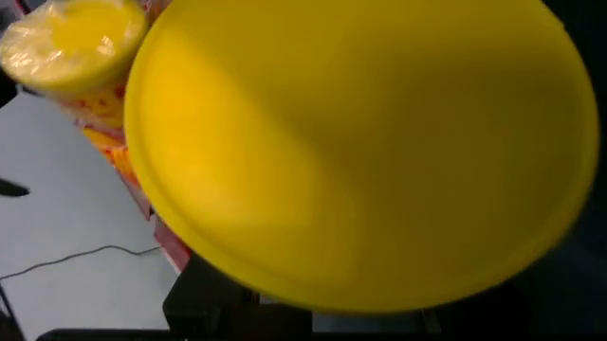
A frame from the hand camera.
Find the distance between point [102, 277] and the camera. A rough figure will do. 0.47 m
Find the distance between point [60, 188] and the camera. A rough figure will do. 0.57 m
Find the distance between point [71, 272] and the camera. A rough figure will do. 0.48 m
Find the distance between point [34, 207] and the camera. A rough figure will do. 0.54 m
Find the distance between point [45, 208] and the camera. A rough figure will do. 0.54 m
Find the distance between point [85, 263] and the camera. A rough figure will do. 0.48 m
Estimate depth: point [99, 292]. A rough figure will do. 0.46 m
